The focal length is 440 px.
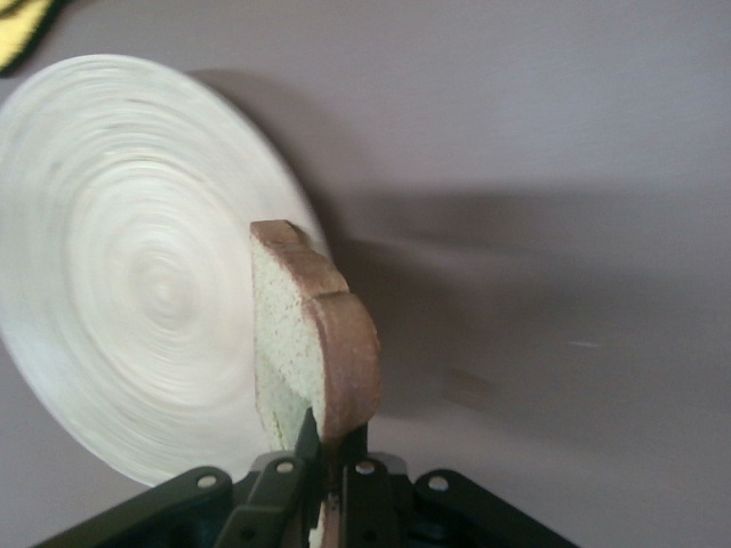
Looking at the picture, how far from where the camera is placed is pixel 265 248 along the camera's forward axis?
17.7cm

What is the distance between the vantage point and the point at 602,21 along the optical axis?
204mm

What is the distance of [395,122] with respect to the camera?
0.247m

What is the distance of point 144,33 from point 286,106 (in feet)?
0.374

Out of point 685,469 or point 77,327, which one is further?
point 77,327

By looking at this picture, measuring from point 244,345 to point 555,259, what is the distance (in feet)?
0.682

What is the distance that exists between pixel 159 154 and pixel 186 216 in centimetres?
4.2

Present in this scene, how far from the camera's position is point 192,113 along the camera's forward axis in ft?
0.846

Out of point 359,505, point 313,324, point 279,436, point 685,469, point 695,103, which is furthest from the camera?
point 685,469

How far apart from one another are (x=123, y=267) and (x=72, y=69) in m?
0.135

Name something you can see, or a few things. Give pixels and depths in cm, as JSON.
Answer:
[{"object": "round wooden plate", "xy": [126, 287], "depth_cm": 33.2}, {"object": "bread", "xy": [308, 344], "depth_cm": 13.6}]

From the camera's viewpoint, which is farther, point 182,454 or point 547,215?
point 182,454

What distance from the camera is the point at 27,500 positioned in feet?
1.557

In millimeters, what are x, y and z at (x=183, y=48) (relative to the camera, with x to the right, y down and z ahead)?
(-119, -146, 280)

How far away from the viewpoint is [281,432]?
0.175 metres

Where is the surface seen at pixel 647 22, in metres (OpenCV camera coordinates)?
(0.127, -0.115, 0.199)

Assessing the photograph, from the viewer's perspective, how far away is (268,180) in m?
0.259

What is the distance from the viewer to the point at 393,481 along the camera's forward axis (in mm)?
118
